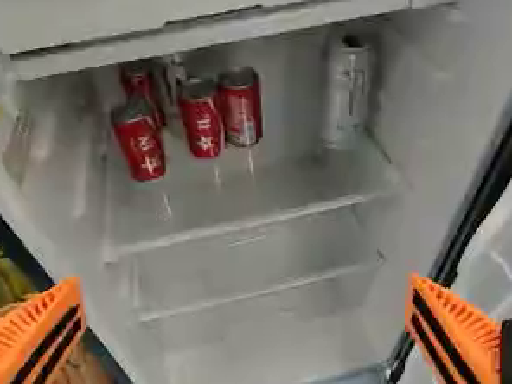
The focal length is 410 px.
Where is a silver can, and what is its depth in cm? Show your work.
Location: (348, 92)
Endpoints: (344, 147), (352, 35)
Size in the image = √((352 - 344)² + (147 - 35)²) = 112 px
Physical size ≈ 14.6 cm
Depth = focal length × physical size / size in the image = 410 × 14.6 / 112 = 53.4 cm
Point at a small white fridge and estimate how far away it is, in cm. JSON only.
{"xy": [191, 32], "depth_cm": 33.9}
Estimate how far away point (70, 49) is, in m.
0.33
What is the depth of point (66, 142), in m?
0.45
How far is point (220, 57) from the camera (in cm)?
62.2
